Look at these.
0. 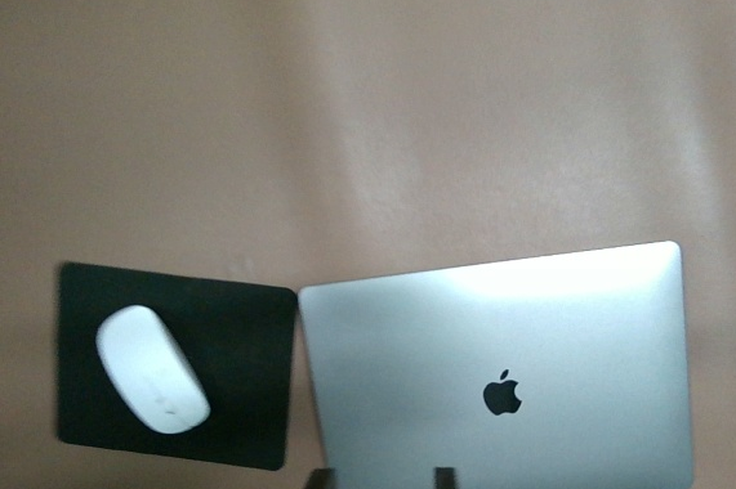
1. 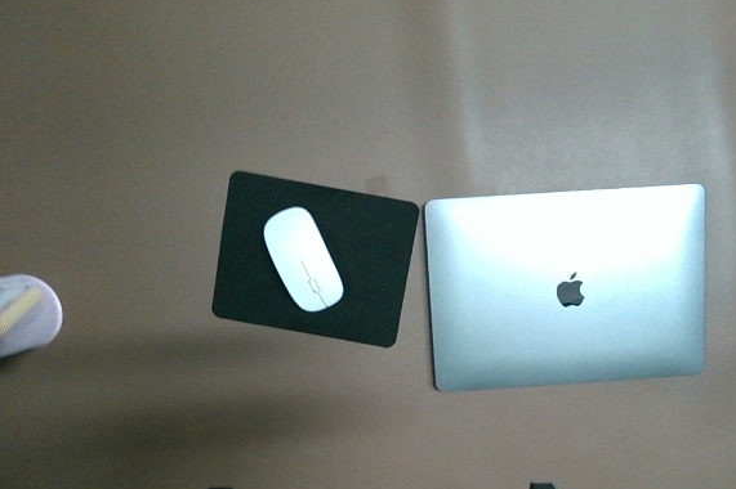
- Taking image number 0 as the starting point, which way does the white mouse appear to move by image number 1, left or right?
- Right.
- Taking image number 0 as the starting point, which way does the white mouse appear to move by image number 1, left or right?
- Right.
